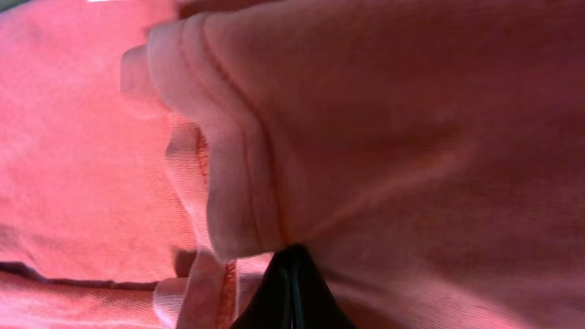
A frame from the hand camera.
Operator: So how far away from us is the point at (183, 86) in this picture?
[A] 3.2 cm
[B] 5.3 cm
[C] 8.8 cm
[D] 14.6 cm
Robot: [C] 8.8 cm
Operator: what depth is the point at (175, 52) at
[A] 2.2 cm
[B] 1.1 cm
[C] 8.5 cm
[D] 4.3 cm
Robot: [C] 8.5 cm
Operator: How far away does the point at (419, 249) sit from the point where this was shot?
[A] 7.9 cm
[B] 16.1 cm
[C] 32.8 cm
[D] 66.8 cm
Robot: [A] 7.9 cm
